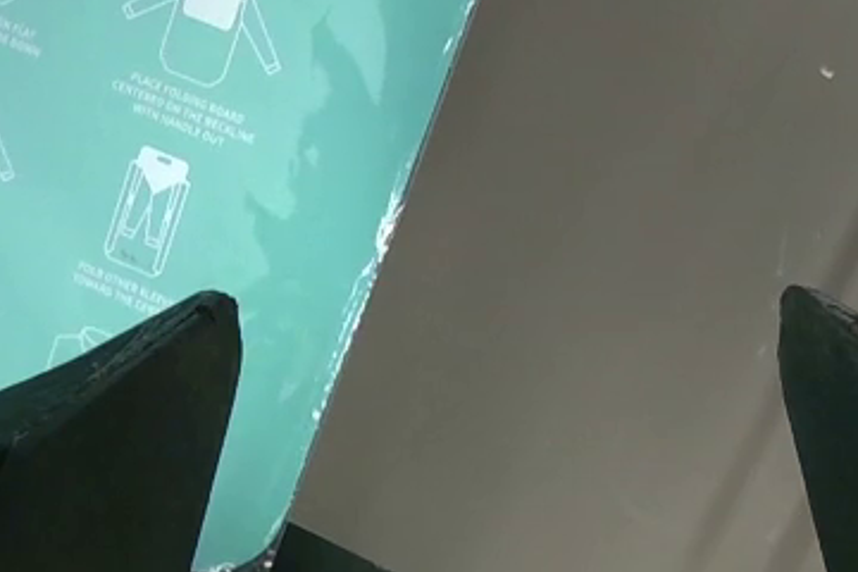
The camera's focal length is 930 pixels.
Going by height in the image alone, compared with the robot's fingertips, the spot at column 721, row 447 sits lower.
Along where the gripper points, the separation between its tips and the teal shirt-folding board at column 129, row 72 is 6.4 in.
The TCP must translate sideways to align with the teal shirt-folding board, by 5.3 in to the left.
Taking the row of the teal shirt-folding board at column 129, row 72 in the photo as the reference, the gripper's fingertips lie below it.
